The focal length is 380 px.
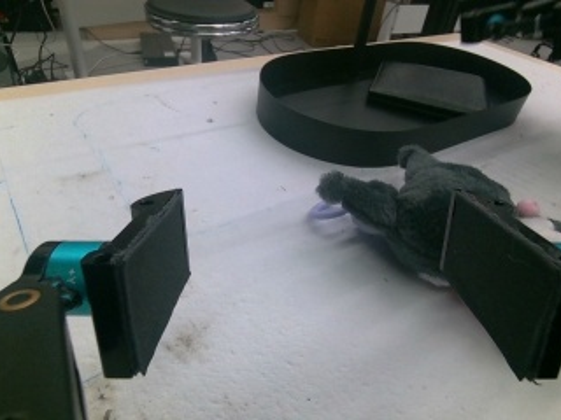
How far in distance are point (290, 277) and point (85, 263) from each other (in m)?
0.130

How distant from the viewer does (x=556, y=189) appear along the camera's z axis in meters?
0.284

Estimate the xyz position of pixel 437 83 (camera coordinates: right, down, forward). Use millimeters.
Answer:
(160, -130, 386)

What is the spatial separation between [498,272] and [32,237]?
0.681 ft

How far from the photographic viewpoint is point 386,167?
0.925ft

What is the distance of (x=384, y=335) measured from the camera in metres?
0.172

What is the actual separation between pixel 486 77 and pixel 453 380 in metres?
0.380

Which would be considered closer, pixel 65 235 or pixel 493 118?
pixel 65 235

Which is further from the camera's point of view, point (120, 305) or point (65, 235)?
point (65, 235)

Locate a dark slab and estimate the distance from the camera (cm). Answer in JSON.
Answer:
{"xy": [428, 86], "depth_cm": 38.0}

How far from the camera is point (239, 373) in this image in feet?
0.497

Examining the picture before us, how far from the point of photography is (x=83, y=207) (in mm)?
215

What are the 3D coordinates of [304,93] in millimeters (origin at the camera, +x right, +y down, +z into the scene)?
(23, -111, 364)

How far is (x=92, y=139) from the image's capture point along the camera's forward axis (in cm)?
26.9

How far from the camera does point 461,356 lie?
16.8 centimetres

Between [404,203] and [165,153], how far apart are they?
0.166 m

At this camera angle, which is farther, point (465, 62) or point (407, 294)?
point (465, 62)

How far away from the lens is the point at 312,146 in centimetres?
27.4
